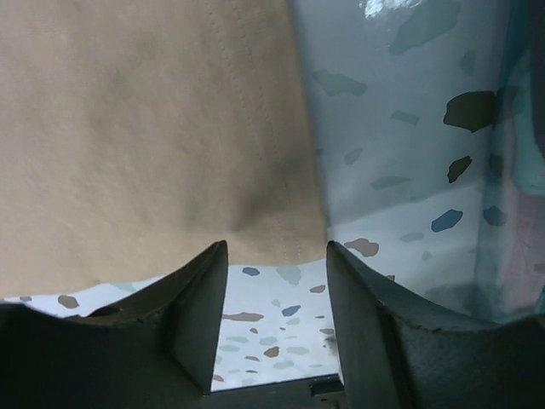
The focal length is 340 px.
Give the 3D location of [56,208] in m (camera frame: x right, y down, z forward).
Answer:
(-0.100, -0.001, 0.149)

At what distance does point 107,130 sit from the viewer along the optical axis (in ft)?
0.40

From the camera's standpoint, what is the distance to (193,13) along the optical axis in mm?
95

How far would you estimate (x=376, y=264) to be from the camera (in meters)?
0.18

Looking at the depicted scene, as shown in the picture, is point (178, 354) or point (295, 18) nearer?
point (178, 354)

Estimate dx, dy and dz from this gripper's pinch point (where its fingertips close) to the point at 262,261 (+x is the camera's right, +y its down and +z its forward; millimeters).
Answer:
(-7, 9, 28)

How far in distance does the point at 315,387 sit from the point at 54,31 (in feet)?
1.03

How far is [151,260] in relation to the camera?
17.6 cm

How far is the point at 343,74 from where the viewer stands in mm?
109

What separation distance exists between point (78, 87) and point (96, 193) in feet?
0.16

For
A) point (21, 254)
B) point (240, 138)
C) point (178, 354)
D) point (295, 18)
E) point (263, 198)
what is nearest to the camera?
point (178, 354)

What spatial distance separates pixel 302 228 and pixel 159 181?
68 millimetres

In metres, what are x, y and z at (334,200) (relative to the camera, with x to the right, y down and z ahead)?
(0.024, -0.004, 0.148)

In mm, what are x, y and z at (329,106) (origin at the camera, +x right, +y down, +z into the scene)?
(17, -36, 117)

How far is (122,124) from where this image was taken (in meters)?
0.12

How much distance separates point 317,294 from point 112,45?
160 mm

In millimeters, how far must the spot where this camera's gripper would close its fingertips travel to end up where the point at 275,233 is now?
14

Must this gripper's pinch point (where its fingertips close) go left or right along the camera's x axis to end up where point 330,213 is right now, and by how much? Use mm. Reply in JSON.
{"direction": "right", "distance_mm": 25}

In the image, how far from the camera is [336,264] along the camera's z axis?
0.12 metres

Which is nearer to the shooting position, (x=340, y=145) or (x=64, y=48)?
(x=64, y=48)

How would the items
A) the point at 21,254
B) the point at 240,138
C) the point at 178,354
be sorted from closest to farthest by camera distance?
the point at 178,354
the point at 240,138
the point at 21,254

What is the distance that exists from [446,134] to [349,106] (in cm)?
4.0

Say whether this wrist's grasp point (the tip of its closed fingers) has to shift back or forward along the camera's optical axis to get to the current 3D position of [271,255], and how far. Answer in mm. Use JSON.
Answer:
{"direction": "forward", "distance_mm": 25}

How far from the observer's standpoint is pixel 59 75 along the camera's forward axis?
0.352 ft

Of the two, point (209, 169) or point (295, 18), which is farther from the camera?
point (209, 169)

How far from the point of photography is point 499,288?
18.6 centimetres

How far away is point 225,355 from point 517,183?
228 mm
